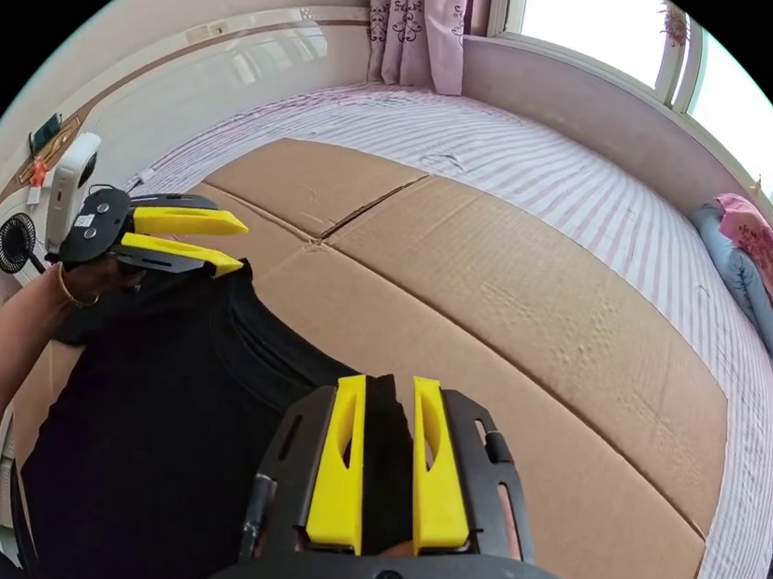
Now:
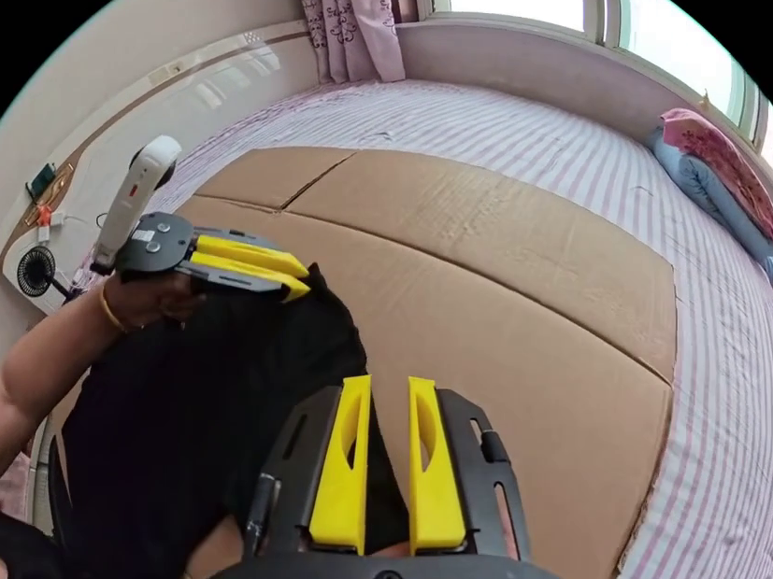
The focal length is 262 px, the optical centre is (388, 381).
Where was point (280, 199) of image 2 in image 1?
[321, 223]
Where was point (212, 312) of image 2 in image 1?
[209, 404]
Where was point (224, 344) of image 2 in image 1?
[232, 474]
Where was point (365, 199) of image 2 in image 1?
[445, 258]
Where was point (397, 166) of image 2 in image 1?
[482, 215]
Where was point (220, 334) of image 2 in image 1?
[223, 453]
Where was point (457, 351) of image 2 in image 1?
[559, 539]
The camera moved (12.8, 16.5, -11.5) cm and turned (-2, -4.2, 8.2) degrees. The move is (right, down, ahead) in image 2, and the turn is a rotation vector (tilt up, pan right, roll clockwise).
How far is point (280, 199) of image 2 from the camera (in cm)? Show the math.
In image 1: (321, 223)
Lens distortion: too large to triangulate
Estimated depth ≈ 50.7 cm
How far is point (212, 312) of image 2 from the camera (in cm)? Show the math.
In image 1: (209, 404)
Lens distortion: too large to triangulate
Estimated depth ≈ 38.8 cm
